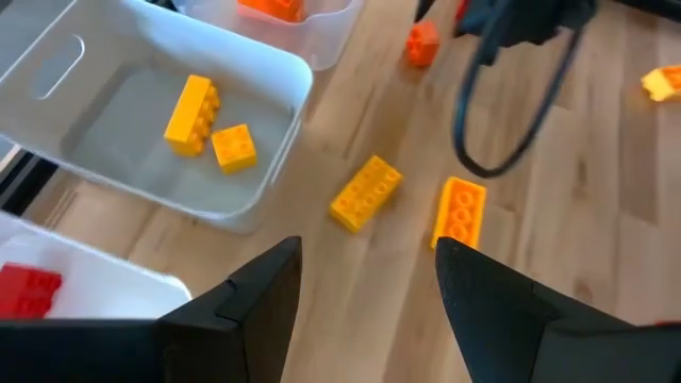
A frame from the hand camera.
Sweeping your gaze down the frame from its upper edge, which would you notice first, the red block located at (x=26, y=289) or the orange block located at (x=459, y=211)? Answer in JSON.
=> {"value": "the orange block"}
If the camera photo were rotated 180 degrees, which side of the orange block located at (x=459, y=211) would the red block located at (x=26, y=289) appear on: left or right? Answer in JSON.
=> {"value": "right"}
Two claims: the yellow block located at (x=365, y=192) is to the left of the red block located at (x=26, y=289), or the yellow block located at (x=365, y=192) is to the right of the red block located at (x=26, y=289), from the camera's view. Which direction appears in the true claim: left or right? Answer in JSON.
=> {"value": "right"}
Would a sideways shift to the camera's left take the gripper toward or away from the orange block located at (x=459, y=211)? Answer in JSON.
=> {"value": "away from"}
